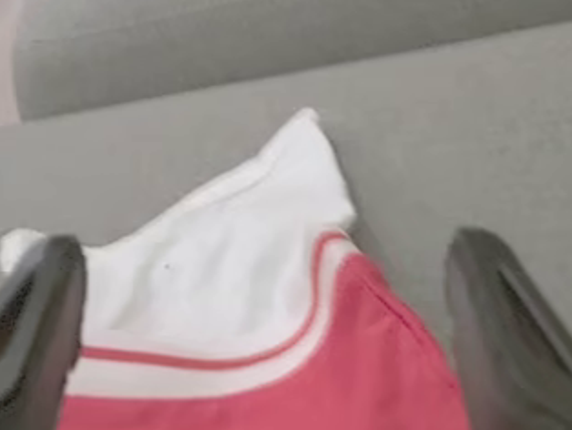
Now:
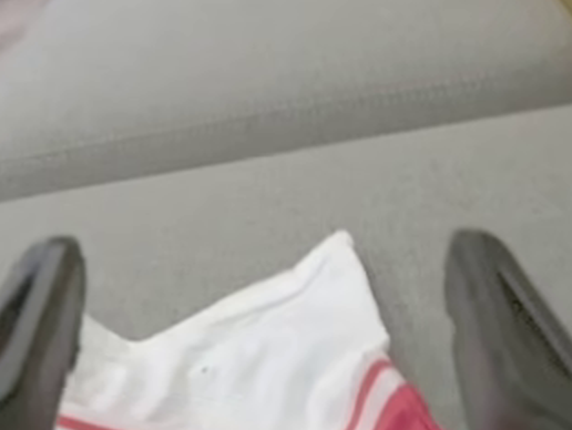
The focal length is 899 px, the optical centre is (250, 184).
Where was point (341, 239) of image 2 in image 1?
hidden
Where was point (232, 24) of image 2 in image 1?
out of view
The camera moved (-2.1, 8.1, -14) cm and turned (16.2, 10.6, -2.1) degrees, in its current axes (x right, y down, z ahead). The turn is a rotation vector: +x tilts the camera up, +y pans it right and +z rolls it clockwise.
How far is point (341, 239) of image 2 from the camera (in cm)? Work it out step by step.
Same point in image 1: hidden, so can't triangulate
Estimated depth ≈ 36.9 cm
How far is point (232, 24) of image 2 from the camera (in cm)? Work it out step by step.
Same point in image 1: out of view, so can't triangulate
Estimated depth ≈ 77.6 cm
